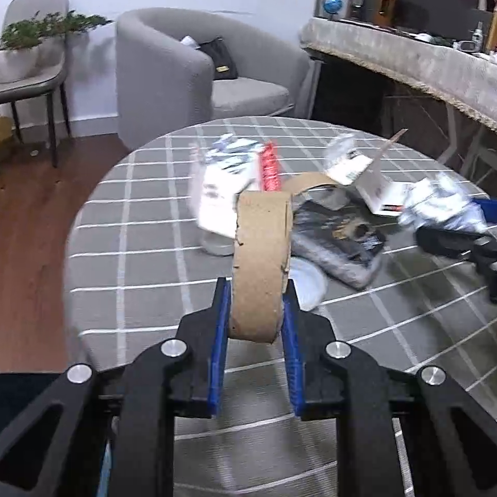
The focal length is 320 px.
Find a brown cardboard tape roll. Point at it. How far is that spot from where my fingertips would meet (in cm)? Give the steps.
Where the fingertips would meet: at (253, 290), depth ≈ 13.1 cm
Brown cardboard tape roll: at (263, 214), depth ≈ 11.4 cm
Forward = object depth − fingertip depth = 11.4 − 13.1 = -1.7 cm
Right of the fingertips ≈ 0.4 cm
Down from the fingertips ≈ -3.2 cm
Total distance = √(forward² + right² + down²) = √((-1.7)² + 0.4² + (-3.2)²) = 3.6 cm
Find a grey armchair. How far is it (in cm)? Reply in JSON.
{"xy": [166, 86], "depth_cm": 90.0}
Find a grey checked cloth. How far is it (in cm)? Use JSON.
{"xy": [252, 467], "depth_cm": 10.6}
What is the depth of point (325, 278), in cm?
21.2
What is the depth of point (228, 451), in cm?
11.2
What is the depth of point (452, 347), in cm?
16.7
